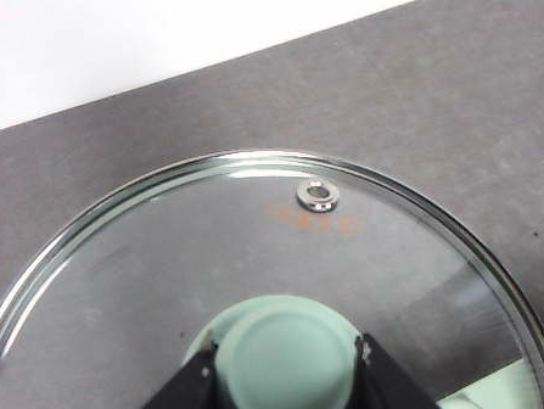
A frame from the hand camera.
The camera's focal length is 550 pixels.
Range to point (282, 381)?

Depth: 10.2 cm.

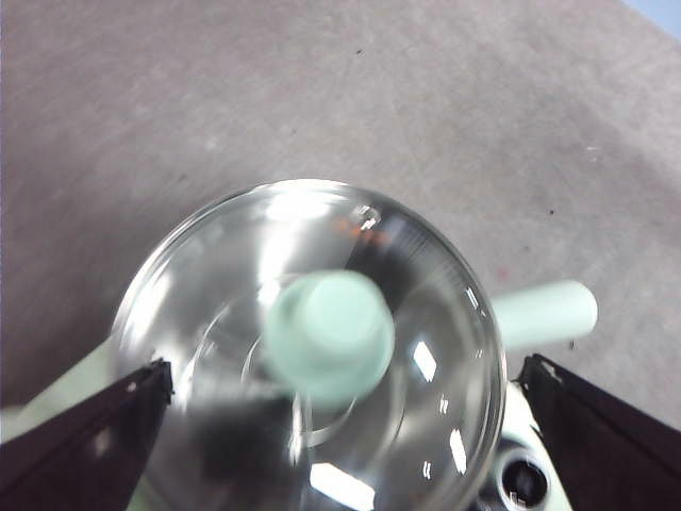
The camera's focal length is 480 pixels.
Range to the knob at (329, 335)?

Depth: 15.7 cm.

